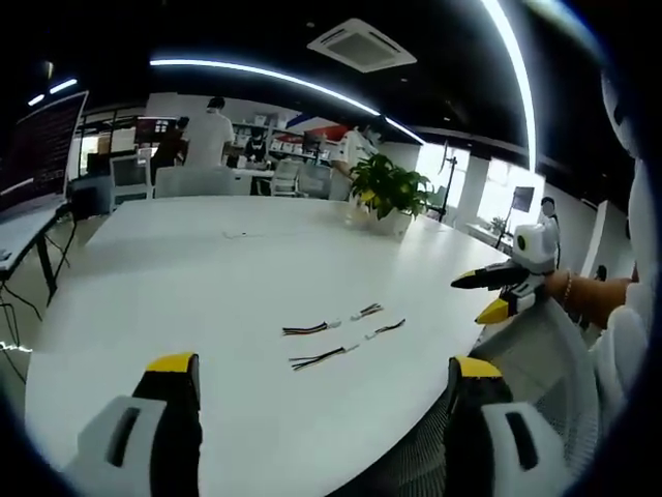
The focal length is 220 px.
How much distance separates the camera from the white connector seen at column 332, row 325? Answer in a sentence.

I'd estimate 32.6 centimetres.

The potted plant seen at column 389, row 197 and the white bench seen at column 207, row 280: which is further from the camera? Answer in a sentence.

The farther one is the potted plant.

How far do you reckon the potted plant seen at column 389, row 197 is from point column 491, row 319? Tell me briefly.

About 66.9 centimetres, straight-line.

How long would a straight line from the white bench seen at column 207, row 280 to the white connector seen at column 332, row 325 be? Tell me briefly.

Looks like 23.8 centimetres.

From this vantage point, how far off is point column 210, row 175? Tell me briefly.

100.9 centimetres from the camera.

